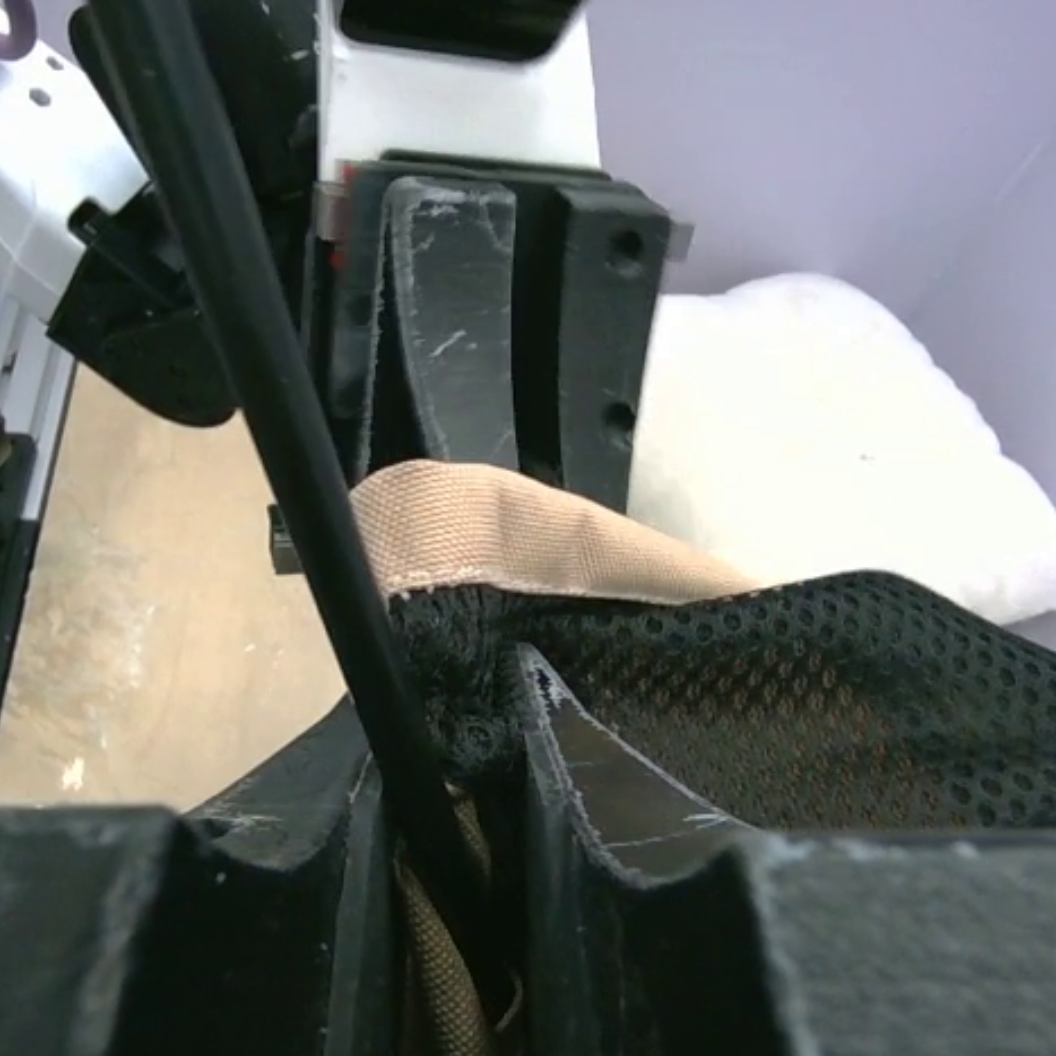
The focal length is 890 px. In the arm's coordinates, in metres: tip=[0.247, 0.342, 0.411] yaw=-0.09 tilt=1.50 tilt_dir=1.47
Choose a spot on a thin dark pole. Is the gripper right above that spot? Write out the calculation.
Thin dark pole: pixel (168, 91)
Going straight down, the gripper lands at: (461, 663)
Error right in the image ≈ -0.038 m
Error up in the image ≈ -0.005 m, after correcting for the viewing angle (in raw pixels, the point is above the landing spot)
Image right, in the arm's axes = (cos(yaw), sin(yaw)) = (cos(-0.09), sin(-0.09)) = (0.996, -0.090)
Image up, in the arm's axes = (-sin(yaw), cos(yaw)) = (0.090, 0.996)
Move = error right * image right + error up * image up = -0.038 * (0.996, -0.090) + (-0.005) * (0.090, 0.996) = (-0.038, -0.002) m
New position = tip + move = (0.247, 0.342) + (-0.038, -0.002) = (0.209, 0.340) m
Length of the move = sqrt((-0.038)^2 + (-0.002)^2) = 0.038 m
Lined up (within 0.02 m)? 0.038 >= 0.02, so no
